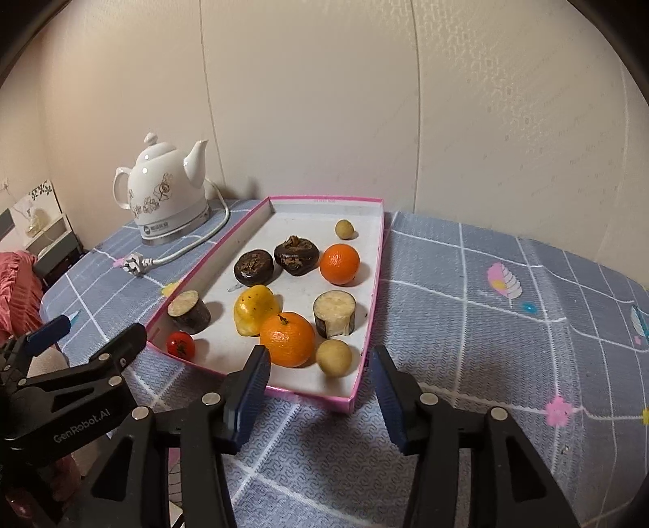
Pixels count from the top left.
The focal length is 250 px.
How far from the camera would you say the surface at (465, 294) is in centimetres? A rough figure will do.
22
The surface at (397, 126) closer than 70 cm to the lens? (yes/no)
yes
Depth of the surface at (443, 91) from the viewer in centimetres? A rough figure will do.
24
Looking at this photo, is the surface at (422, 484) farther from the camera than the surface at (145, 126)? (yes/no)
no
